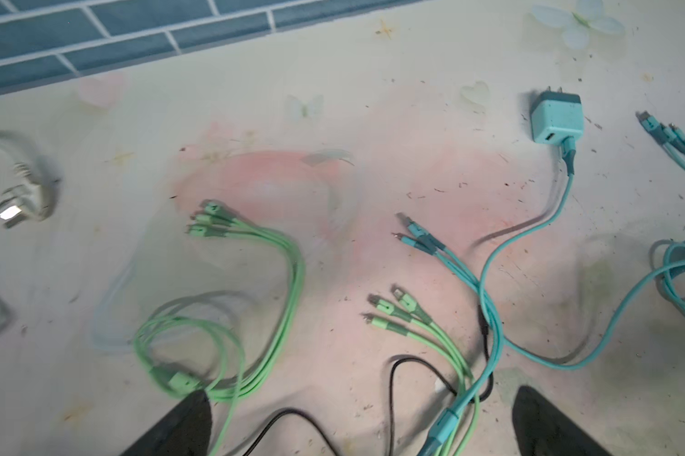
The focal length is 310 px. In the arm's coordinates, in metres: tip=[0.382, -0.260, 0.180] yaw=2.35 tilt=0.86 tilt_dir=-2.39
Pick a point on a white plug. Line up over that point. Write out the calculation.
White plug: pixel (23, 204)
Going straight down, the gripper lands at: (348, 376)
Offset right in the image ≈ -0.292 m
Offset up in the image ≈ 0.134 m
Image right, in the arm's axes = (cos(yaw), sin(yaw)) = (cos(2.35), sin(2.35)) = (-0.703, 0.711)
Image up, in the arm's axes = (-sin(yaw), cos(yaw)) = (-0.711, -0.703)
Move = offset right × image right + offset up × image up = -0.292 × (-0.703, 0.711) + 0.134 × (-0.711, -0.703) = (0.110, -0.302) m
New position = tip + move = (0.382, -0.260) + (0.110, -0.302) = (0.492, -0.562) m
Distance to move = √(0.110² + (-0.302)²) = 0.321 m
Lined up before the move (within 0.02 m)? 0.321 ≥ 0.02, so no
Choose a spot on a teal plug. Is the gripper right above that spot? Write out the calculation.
Teal plug: pixel (556, 117)
Going straight down, the gripper lands at: (348, 376)
Offset right in the image ≈ 0.209 m
Offset up in the image ≈ 0.223 m
Image right, in the arm's axes = (cos(yaw), sin(yaw)) = (cos(2.35), sin(2.35)) = (-0.703, 0.711)
Image up, in the arm's axes = (-sin(yaw), cos(yaw)) = (-0.711, -0.703)
Move = offset right × image right + offset up × image up = 0.209 × (-0.703, 0.711) + 0.223 × (-0.711, -0.703) = (-0.305, -0.008) m
New position = tip + move = (0.382, -0.260) + (-0.305, -0.008) = (0.077, -0.268) m
Distance to move = √((-0.305)² + (-0.008)²) = 0.305 m
Lined up (within 0.02 m)? 0.305 ≥ 0.02, so no
